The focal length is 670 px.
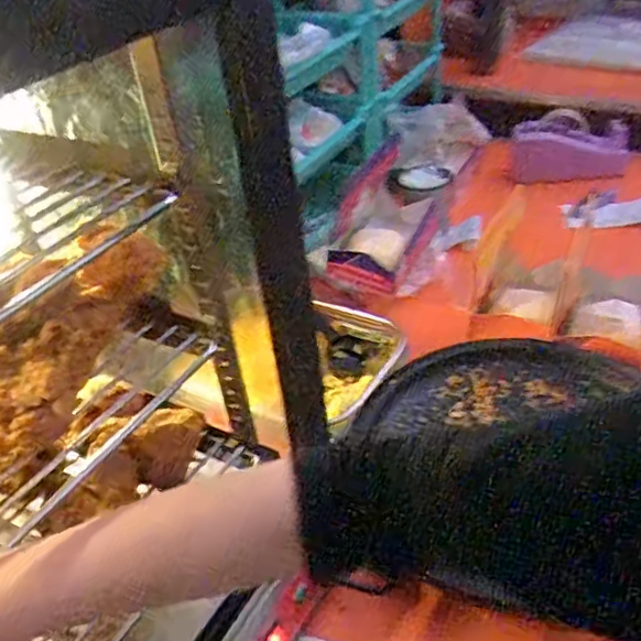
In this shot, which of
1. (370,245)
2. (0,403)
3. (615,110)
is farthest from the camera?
(615,110)

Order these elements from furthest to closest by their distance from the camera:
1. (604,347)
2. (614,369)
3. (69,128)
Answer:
(604,347) > (614,369) > (69,128)

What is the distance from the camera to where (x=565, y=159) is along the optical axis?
1142 mm

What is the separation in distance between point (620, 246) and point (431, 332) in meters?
0.361

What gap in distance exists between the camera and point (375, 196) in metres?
1.041

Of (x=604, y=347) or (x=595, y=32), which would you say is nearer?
(x=604, y=347)

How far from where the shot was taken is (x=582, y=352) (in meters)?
0.798

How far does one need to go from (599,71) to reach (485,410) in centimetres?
84.7

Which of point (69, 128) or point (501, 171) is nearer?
point (69, 128)

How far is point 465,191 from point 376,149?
168 mm

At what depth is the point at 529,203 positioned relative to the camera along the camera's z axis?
1107 millimetres

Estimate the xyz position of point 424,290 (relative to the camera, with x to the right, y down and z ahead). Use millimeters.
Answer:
(150, -44, 965)

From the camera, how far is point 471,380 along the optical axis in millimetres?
788

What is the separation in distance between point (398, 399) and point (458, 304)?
0.850ft

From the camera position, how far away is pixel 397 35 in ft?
3.958

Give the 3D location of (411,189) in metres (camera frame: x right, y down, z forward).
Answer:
(0.147, -0.211, 1.079)

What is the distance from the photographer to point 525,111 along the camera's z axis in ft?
3.771

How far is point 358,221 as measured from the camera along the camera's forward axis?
41.60 inches

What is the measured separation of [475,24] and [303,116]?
426 millimetres

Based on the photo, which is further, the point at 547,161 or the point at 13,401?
the point at 547,161

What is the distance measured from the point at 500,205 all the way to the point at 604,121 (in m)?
0.237

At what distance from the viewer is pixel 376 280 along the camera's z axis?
3.132ft

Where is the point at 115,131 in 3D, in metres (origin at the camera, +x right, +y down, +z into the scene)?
(-0.145, -0.133, 0.471)
